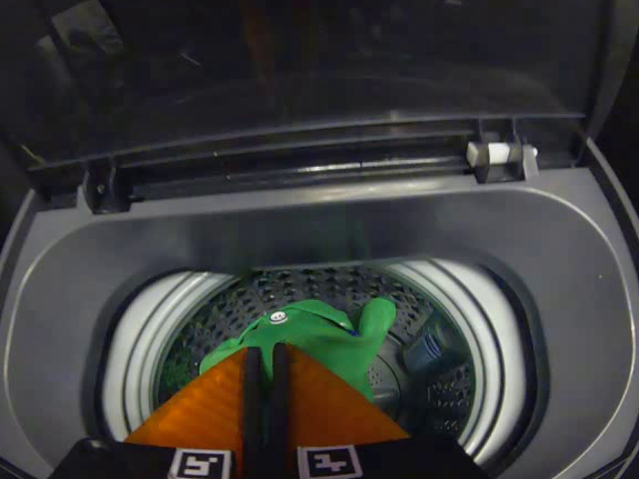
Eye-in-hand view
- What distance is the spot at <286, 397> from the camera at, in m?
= 0.104
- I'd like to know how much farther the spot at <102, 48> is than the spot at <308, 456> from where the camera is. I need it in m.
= 0.062
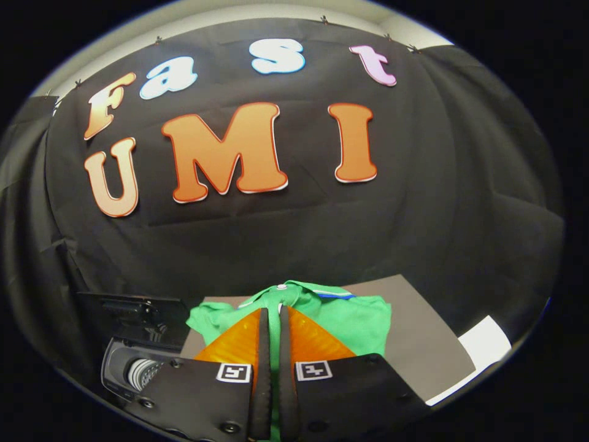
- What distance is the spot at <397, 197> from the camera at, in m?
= 0.699
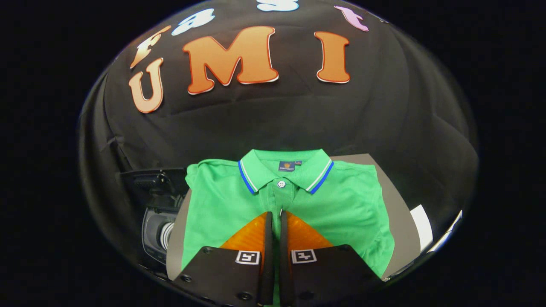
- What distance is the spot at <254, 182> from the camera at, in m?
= 0.192
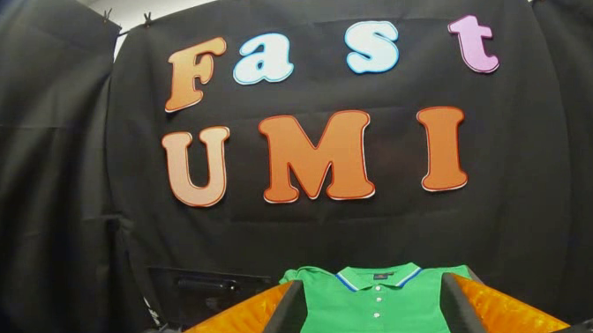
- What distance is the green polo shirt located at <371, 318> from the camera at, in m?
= 0.364
